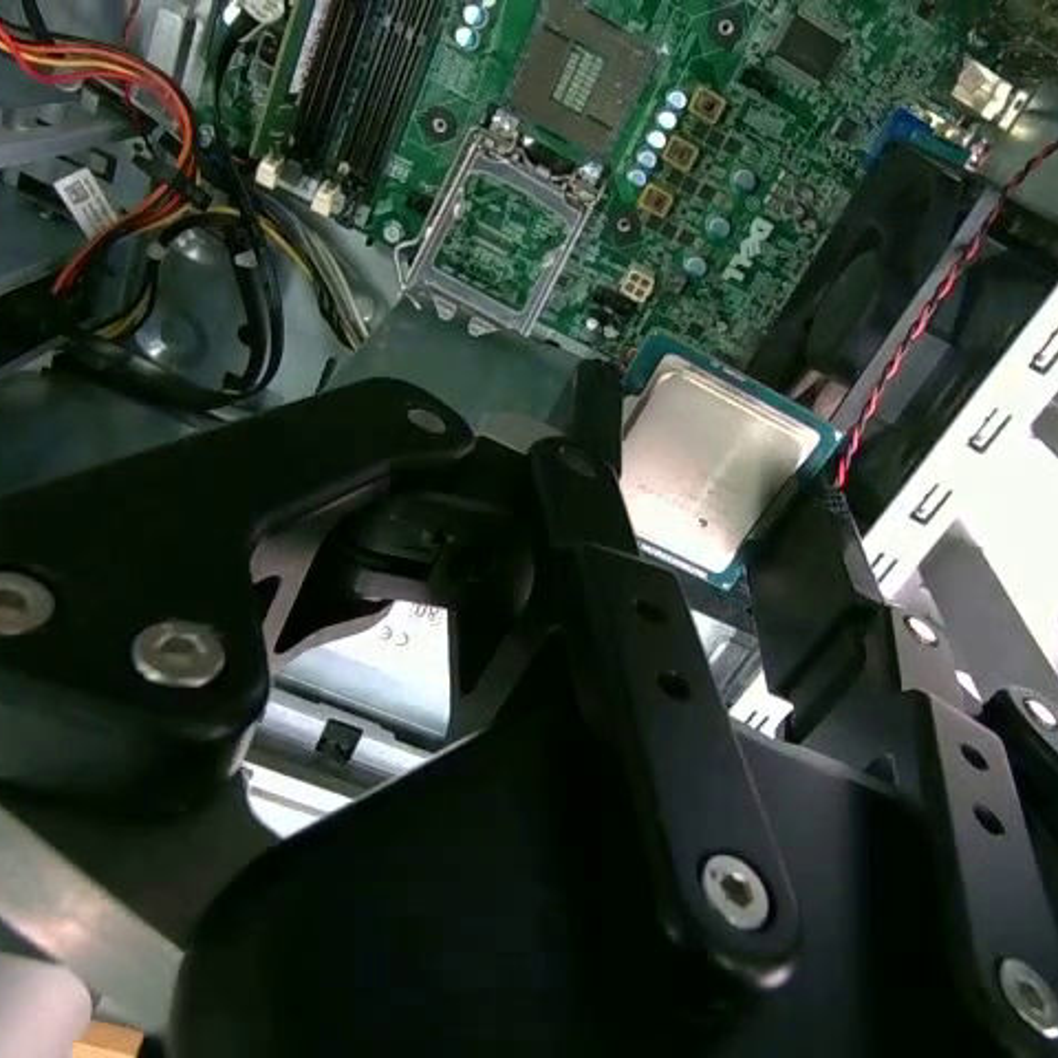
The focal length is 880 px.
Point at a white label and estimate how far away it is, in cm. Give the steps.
Location: (80, 192)
Edges: (70, 175), (103, 230)
Span in pixels = sqrt((103 - 70)^2 + (230 - 175)^2) = 64 px
Real span: about 2.0 cm
Depth = focal length * real span / span in pixels = 880 * 2.0 / 64 = 27.5 cm
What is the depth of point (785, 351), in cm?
28.9
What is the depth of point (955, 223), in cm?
20.9
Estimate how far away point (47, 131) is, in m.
0.257
